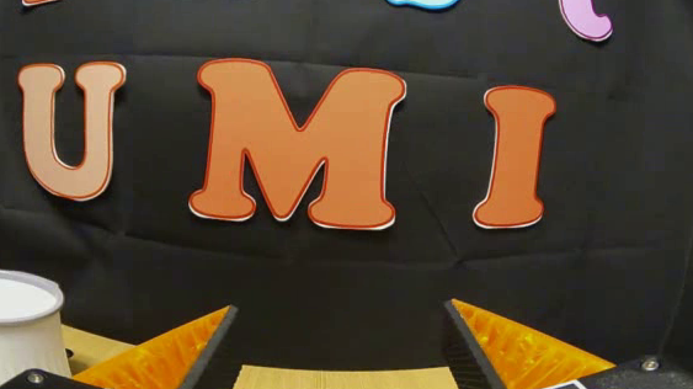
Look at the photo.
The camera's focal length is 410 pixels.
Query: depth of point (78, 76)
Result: 565 millimeters.
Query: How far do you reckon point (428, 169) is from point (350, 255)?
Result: 189 millimeters.
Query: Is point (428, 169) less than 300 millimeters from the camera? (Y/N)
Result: N.
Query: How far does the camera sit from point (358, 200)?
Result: 593 millimeters.
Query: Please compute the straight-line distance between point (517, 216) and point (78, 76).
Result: 788 millimeters.
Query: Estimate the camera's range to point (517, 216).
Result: 611 millimeters.
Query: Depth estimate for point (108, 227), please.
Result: 609 millimeters.
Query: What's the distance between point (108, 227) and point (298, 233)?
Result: 333 millimeters.
